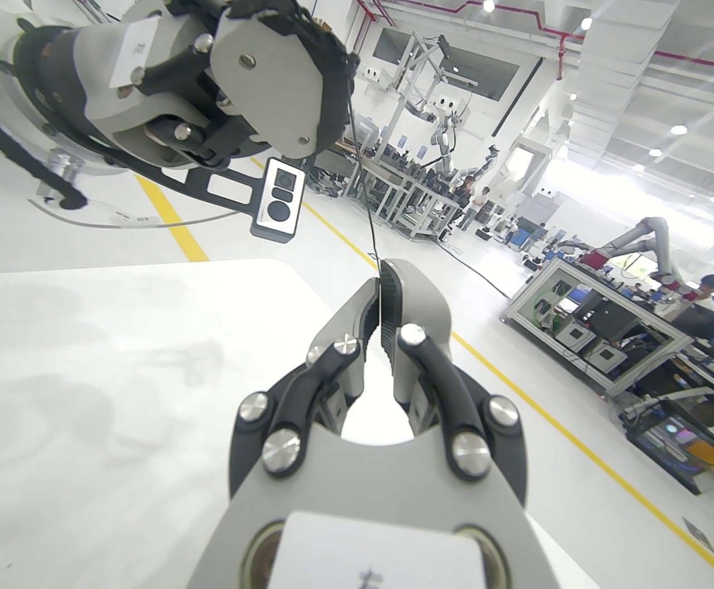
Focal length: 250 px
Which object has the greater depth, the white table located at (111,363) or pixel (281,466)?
The white table located at (111,363).

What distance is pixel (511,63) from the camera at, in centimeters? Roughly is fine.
540 centimeters.

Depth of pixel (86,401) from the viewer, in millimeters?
242 millimeters.

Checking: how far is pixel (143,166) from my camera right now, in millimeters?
165 millimeters.

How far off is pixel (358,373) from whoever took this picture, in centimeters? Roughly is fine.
9 centimeters.

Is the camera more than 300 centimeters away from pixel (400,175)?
Yes.

